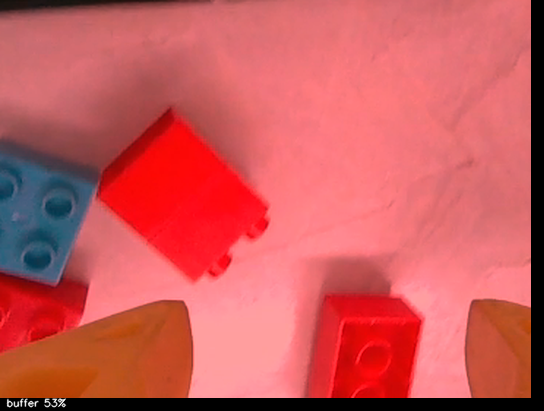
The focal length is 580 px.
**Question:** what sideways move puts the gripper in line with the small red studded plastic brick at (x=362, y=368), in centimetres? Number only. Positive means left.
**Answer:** -1.3

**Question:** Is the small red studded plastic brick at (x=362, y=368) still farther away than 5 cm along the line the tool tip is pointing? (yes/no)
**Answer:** Yes.

